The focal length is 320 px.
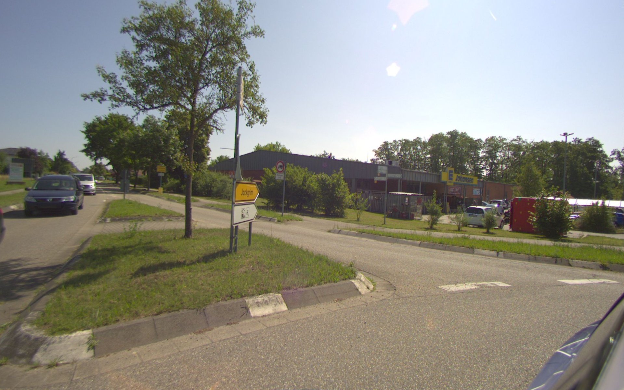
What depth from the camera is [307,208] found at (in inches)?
942

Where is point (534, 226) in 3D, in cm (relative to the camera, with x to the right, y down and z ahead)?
(1419, 213, 2020)

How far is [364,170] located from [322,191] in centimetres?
1433

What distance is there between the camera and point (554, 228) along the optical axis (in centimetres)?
1661

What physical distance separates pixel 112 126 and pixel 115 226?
60270 mm

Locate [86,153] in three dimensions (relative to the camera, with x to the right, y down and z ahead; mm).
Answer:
(-47906, -7745, 69727)

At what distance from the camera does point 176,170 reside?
44.5m

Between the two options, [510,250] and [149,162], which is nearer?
[510,250]

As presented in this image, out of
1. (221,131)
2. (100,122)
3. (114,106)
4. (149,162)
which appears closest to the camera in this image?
(114,106)

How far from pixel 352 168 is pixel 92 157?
61.7 m

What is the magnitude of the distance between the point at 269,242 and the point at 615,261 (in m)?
9.15

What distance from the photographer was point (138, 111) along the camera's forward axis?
23.7 ft

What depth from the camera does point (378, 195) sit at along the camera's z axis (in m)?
34.9

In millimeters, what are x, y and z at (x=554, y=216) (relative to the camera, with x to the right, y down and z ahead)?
(12776, 1250, 16720)

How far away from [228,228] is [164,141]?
3180 centimetres

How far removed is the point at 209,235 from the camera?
796 centimetres

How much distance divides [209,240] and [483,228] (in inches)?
695

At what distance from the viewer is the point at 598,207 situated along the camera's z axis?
26566 mm

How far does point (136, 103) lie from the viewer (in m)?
7.18

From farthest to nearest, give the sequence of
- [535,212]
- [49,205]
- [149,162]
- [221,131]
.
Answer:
[149,162], [535,212], [49,205], [221,131]

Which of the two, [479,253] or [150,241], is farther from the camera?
[479,253]

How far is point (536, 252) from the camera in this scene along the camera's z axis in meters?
9.27

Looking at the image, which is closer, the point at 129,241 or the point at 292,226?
the point at 129,241
